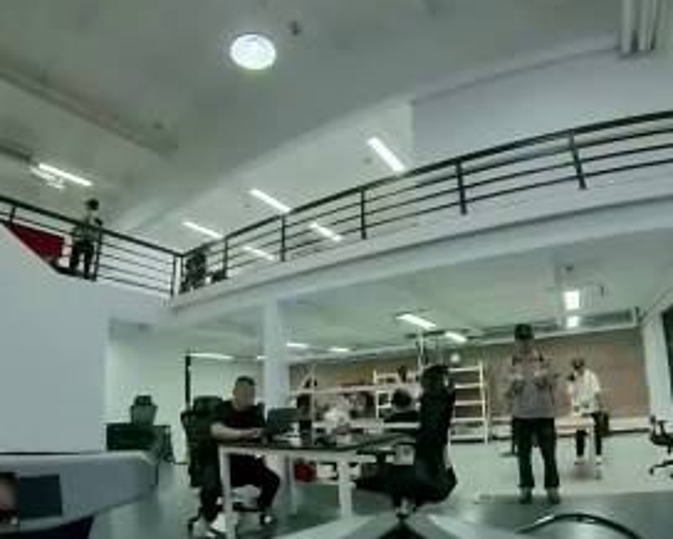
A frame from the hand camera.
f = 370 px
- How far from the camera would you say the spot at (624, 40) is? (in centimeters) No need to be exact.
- 308 cm
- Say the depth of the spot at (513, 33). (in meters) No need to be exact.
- 3.92 m
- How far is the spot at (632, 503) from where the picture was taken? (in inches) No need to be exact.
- 74 in
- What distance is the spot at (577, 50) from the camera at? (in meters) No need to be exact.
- 3.46 m
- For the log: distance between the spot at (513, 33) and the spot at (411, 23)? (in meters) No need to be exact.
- 1.39 m
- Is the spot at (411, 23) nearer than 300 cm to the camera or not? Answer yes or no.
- No
